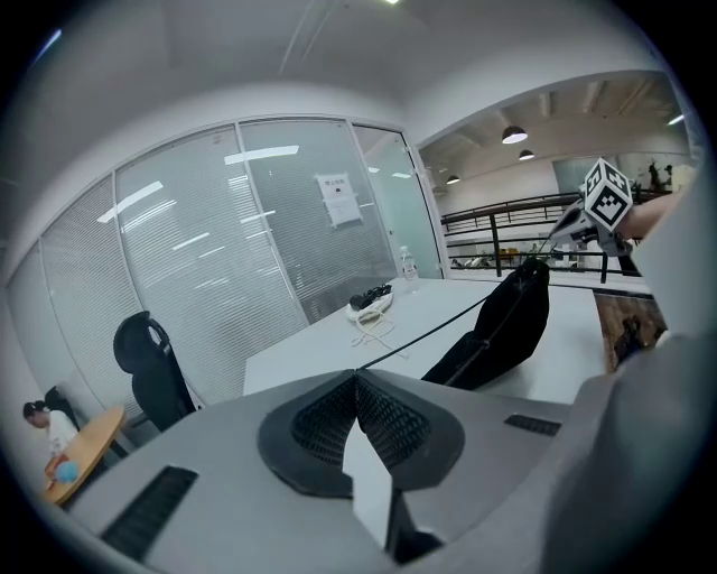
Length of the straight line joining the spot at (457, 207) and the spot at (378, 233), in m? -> 4.26
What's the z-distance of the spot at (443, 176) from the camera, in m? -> 3.85
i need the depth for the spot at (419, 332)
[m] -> 0.50
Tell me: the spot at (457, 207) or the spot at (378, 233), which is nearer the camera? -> spot at (378, 233)
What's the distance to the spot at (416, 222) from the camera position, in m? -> 2.09
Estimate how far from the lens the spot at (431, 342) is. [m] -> 0.44
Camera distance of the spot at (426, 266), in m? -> 2.27
